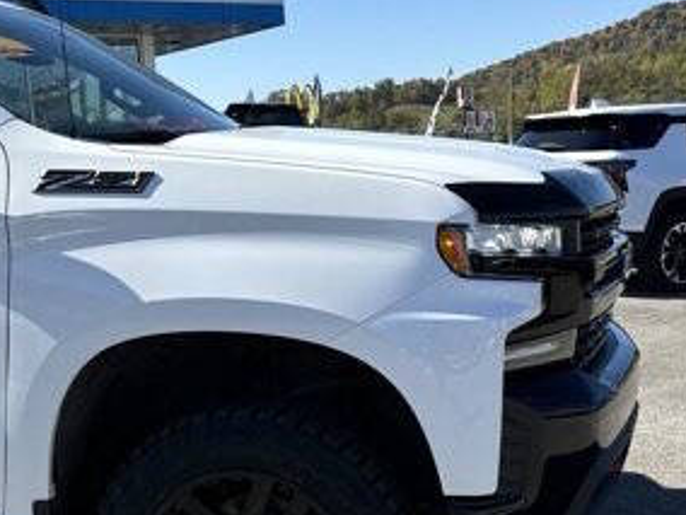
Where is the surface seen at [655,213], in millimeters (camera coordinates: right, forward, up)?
(3033, 10859, 414)

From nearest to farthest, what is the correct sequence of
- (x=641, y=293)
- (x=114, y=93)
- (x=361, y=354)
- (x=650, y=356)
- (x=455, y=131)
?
1. (x=361, y=354)
2. (x=114, y=93)
3. (x=650, y=356)
4. (x=641, y=293)
5. (x=455, y=131)

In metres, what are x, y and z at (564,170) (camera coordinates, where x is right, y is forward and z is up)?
(0.59, 3.00, 0.23)

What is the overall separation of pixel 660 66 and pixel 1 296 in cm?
6884

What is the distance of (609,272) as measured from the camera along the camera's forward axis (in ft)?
10.3

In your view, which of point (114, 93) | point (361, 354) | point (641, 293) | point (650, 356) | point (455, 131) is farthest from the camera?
point (455, 131)

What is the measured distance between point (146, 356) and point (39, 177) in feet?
1.68

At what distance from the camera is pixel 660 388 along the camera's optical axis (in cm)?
671

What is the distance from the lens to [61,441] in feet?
9.25

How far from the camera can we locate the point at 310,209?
8.77 ft

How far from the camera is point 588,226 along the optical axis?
9.30ft

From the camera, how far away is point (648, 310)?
9.99m

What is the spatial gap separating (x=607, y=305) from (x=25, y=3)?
2.51m

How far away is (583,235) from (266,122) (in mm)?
1809

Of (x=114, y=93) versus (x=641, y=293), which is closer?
(x=114, y=93)

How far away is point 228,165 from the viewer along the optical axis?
2.72m

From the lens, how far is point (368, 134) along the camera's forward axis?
11.6 ft

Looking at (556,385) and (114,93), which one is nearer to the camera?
(556,385)

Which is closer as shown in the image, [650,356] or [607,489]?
[607,489]

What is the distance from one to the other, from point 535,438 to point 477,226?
52 cm

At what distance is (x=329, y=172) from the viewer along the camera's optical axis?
2.70 m

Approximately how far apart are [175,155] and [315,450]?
80cm

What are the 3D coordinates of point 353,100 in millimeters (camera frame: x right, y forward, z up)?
(471, 47118, 6468)
